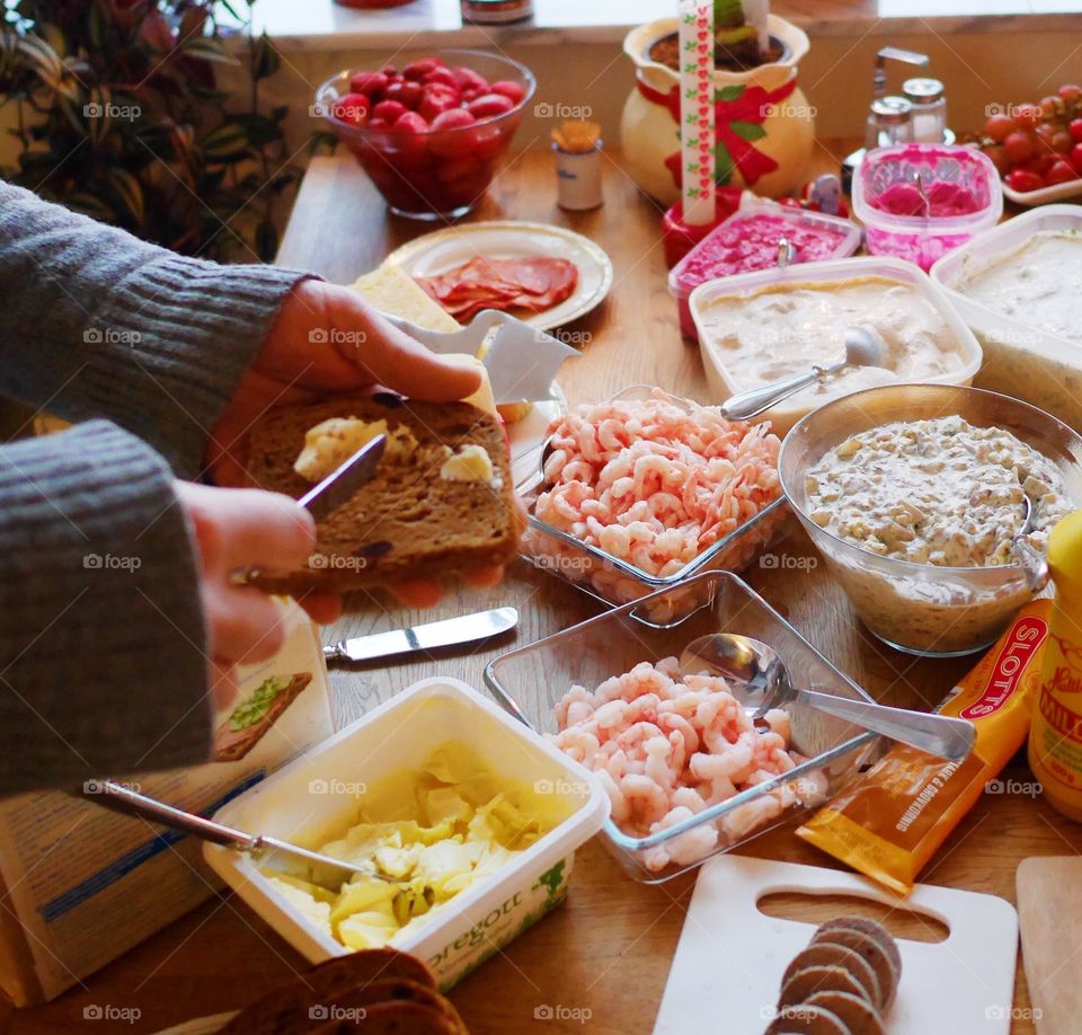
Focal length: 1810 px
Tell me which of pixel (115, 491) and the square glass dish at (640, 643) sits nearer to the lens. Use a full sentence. Depth-wise, of pixel (115, 491) and the square glass dish at (640, 643), the nearer is pixel (115, 491).
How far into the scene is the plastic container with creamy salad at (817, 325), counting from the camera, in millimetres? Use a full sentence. From the viewpoint of this photo, the plastic container with creamy salad at (817, 325) is 1080 millimetres away.
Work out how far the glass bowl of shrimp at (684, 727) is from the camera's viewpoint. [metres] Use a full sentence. The glass bowl of shrimp at (684, 727) has a depth from the camera of 0.816 metres.
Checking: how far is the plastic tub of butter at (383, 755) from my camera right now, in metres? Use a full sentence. The plastic tub of butter at (383, 755) is at a depth of 0.802 metres.
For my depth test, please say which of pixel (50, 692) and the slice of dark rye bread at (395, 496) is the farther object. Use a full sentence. Measured from the camera, the farther of pixel (50, 692) and the slice of dark rye bread at (395, 496) is the slice of dark rye bread at (395, 496).
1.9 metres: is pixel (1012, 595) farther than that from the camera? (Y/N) N
